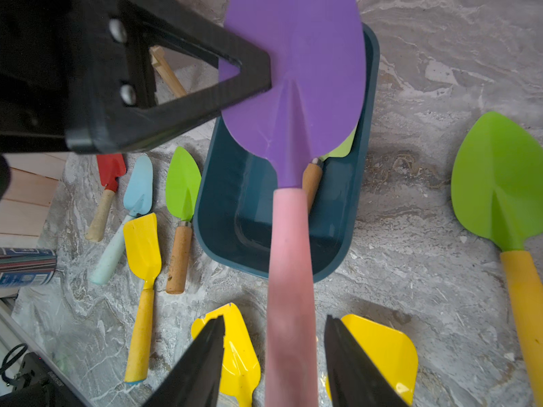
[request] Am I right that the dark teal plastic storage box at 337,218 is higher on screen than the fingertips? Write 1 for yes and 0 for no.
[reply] 1.
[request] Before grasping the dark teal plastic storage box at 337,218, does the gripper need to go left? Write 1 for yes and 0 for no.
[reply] 0
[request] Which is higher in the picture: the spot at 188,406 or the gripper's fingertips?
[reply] The gripper's fingertips are higher in the picture.
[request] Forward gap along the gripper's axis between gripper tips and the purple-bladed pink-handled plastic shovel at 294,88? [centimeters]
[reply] The forward offset of the purple-bladed pink-handled plastic shovel at 294,88 from the gripper's fingertips along the gripper's pointing direction is 6.4 centimeters.
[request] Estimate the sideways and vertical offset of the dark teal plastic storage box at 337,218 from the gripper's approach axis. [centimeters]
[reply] The alignment correction needed for the dark teal plastic storage box at 337,218 in the gripper's own frame is 6.5 centimeters to the right and 4.0 centimeters down.
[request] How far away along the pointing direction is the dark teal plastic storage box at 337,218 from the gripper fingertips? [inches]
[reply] Along the tool axis, the dark teal plastic storage box at 337,218 sits beyond the tool tip by 6.0 inches.
